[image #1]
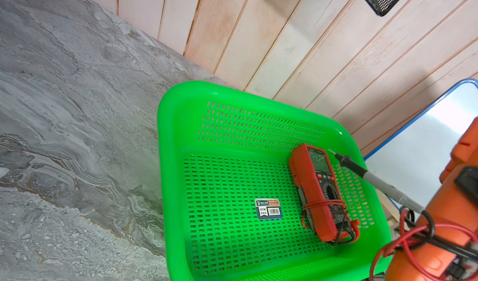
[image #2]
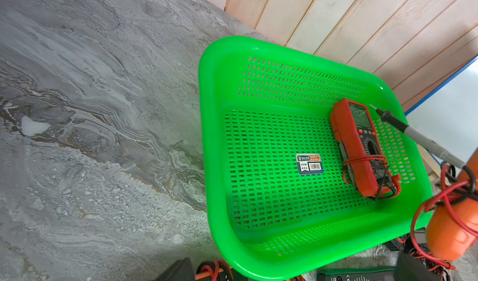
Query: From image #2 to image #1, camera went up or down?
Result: up
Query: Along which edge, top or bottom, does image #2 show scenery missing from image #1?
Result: bottom
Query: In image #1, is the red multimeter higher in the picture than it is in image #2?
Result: no
